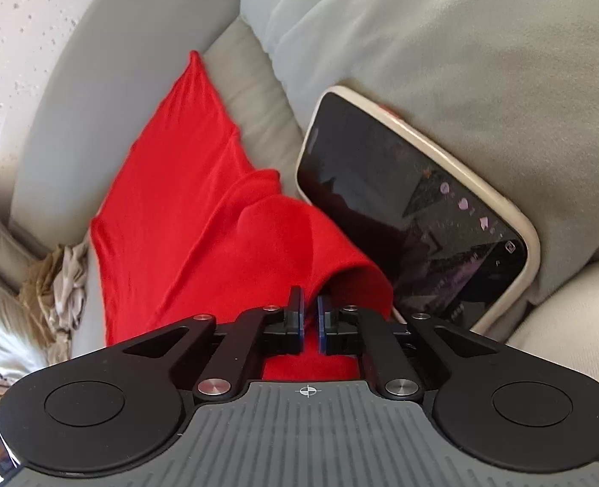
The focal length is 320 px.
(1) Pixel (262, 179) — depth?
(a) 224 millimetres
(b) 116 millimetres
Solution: (a)
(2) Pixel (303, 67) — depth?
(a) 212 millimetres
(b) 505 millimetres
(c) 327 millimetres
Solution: (a)
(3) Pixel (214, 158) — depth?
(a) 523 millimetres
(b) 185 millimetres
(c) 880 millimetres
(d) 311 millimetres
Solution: (d)
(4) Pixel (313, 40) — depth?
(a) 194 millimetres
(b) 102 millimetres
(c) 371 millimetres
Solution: (a)
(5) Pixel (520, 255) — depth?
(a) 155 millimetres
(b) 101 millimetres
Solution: (b)
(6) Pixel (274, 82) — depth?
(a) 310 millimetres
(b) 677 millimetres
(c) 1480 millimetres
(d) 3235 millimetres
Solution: (a)
